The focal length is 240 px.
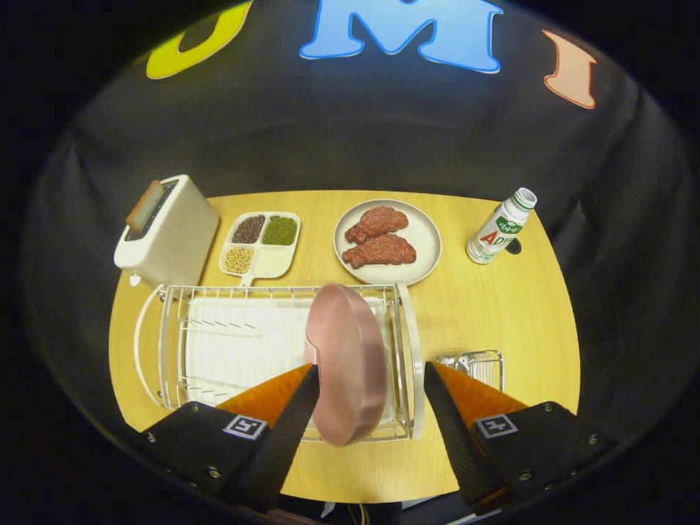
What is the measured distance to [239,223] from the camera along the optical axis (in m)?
0.494

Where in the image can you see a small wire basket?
[475, 364]

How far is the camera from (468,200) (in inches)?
21.34

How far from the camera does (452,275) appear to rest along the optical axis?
42.1 cm

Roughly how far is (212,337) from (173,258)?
176 mm

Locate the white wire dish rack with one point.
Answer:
[223, 343]

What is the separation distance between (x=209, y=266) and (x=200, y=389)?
0.283 m

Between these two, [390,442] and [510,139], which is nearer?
[390,442]

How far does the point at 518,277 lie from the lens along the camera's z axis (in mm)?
410

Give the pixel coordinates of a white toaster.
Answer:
[165, 230]

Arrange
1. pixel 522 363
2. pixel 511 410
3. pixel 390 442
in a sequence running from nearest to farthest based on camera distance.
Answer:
pixel 511 410
pixel 390 442
pixel 522 363

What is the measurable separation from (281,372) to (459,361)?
0.264 m

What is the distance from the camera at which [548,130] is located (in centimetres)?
30.3

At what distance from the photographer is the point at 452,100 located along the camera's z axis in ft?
1.031

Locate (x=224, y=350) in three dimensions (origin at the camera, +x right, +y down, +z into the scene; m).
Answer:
(-0.220, 0.168, 0.346)

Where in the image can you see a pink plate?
[347,361]

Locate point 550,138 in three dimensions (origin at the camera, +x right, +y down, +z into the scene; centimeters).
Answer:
(44.4, -34.1, 32.2)

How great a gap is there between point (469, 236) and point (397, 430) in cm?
45.5

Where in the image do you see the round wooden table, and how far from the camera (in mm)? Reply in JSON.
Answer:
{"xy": [529, 313], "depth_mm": 362}

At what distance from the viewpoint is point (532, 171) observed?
43.2cm

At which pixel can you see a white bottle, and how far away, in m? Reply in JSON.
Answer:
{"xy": [502, 226], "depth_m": 0.321}

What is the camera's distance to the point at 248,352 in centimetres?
34.4
